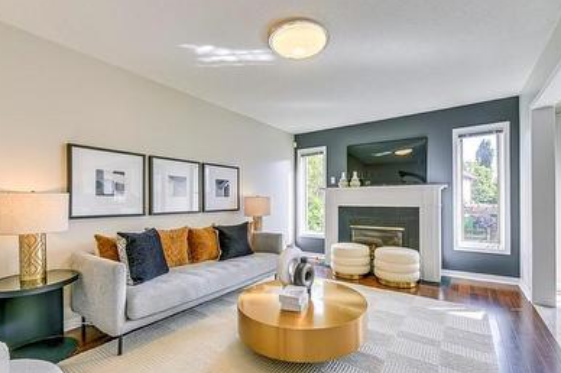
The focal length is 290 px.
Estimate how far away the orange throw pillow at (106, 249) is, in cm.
253.9
